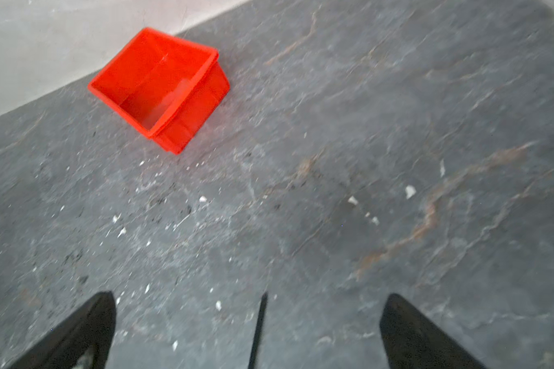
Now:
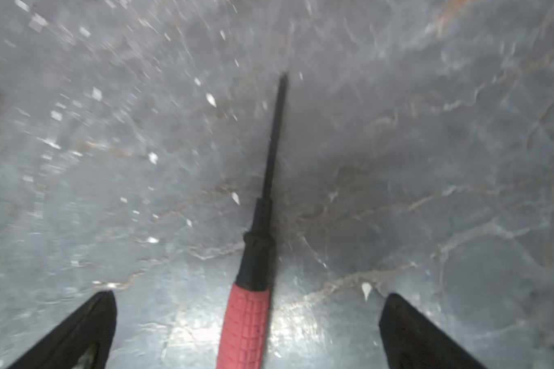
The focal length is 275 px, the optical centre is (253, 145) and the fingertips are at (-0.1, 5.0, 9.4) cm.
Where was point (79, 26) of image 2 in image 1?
[144, 238]
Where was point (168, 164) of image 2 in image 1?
[184, 353]
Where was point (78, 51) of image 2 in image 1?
[141, 255]
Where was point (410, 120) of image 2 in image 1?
[342, 341]
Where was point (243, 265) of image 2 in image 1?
out of view
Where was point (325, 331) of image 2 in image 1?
out of view
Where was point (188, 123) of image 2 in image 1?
[202, 321]
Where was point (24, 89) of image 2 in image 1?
[102, 277]
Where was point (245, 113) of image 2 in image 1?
[238, 319]
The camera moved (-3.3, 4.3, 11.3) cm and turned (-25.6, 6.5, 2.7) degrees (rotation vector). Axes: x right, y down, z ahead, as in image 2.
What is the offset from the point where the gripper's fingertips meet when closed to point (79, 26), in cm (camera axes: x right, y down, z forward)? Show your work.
In image 1: (144, 238)
Lens distortion: small, but non-square pixels can throw off triangulation
Depth by eye ≈ 18.9 cm
Right of the camera ≈ -12.0 cm
Down from the camera ≈ -7.7 cm
Offset = (right, down, depth) - fingertips = (-12.0, -7.7, 18.9) - (-0.1, 5.0, 9.4) = (-11.9, -12.7, 9.5) cm
Is that point where the fingertips would close? no
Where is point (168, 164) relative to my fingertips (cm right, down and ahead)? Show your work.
In image 1: (184, 353)
Lens distortion: small, but non-square pixels can throw off triangulation
Depth by eye ≈ 16.6 cm
Right of the camera = (x - centre x) × depth / focal length = (168 - 253) × 16.6 / 275 = -5.1 cm
Down from the camera = (y - centre y) × depth / focal length = (164 - 145) × 16.6 / 275 = 1.1 cm
Offset = (right, down, depth) - fingertips = (-5.1, 1.1, 16.6) - (-0.1, 5.0, 9.4) = (-5.0, -3.9, 7.2) cm
Is that point where the fingertips would close? no
